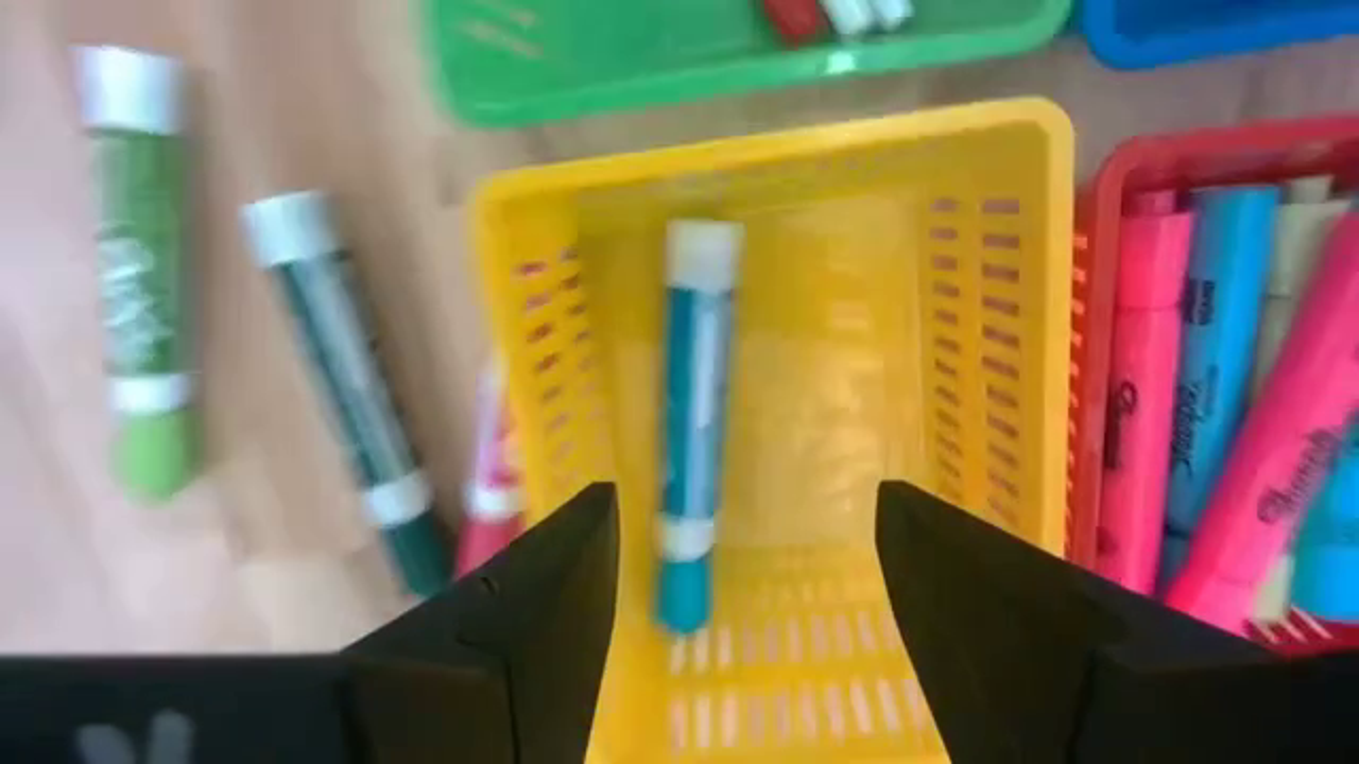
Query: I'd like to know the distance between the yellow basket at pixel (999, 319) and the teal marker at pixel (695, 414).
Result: Around 3 inches.
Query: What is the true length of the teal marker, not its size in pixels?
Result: Around 5 inches.
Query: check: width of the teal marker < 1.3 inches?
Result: Yes.
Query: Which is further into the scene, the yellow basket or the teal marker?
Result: The teal marker.
